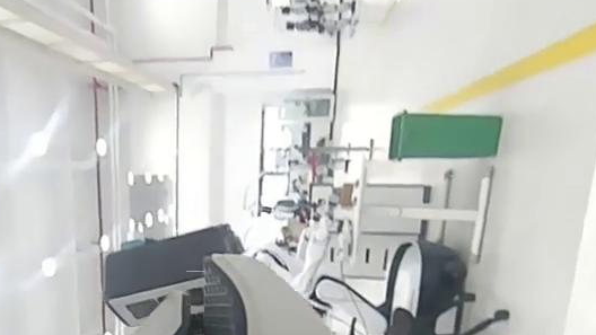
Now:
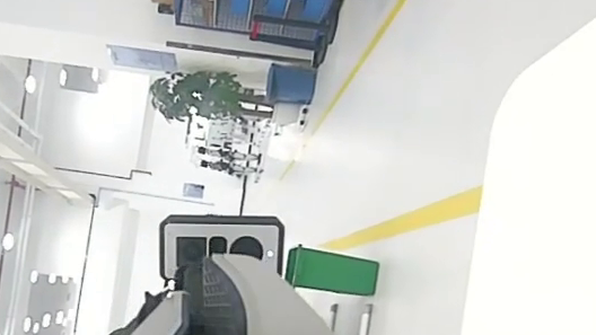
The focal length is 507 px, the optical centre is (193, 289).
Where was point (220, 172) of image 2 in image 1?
[309, 32]
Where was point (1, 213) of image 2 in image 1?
[90, 118]
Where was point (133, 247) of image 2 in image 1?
[223, 135]
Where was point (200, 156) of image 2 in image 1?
[284, 17]
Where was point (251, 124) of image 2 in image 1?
out of view
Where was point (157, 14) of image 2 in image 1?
out of view
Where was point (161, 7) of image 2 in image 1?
out of view
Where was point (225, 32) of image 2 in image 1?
out of view
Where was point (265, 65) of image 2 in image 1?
out of view
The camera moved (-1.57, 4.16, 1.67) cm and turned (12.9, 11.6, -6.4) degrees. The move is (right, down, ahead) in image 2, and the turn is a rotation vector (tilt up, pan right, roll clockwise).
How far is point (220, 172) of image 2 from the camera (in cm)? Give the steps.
Same point in image 1: (309, 32)
Lens distortion: small
With the camera's turn undone = (309, 32) rotated by (-12.9, -11.6, 6.4) degrees = (218, 175)
Shift in y = 175 − 172 = 3 px, too small to triangulate
Estimated depth ≈ 723.7 cm
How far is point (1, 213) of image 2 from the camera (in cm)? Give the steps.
Same point in image 1: (90, 118)
Lens distortion: small
With the camera's turn undone = (90, 118) rotated by (-12.9, -11.6, 6.4) degrees = (-1, 216)
Shift in y = 216 − 213 = 3 px, too small to triangulate
Estimated depth ≈ 738.0 cm
